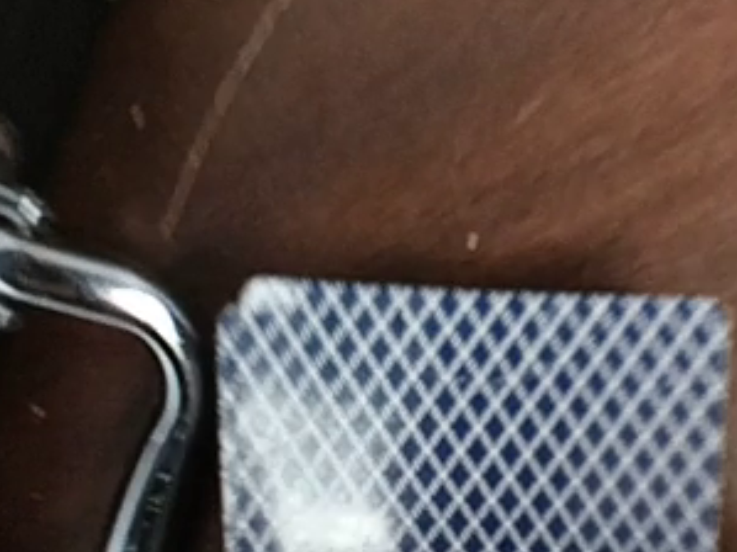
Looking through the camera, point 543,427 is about 9.4 cm away.
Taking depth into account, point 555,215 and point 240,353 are 4.9 cm apart.
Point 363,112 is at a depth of 12.3 cm.
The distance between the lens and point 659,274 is 11.3 cm.
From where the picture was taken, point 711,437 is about 9.1 cm away.
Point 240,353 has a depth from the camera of 9.8 cm.
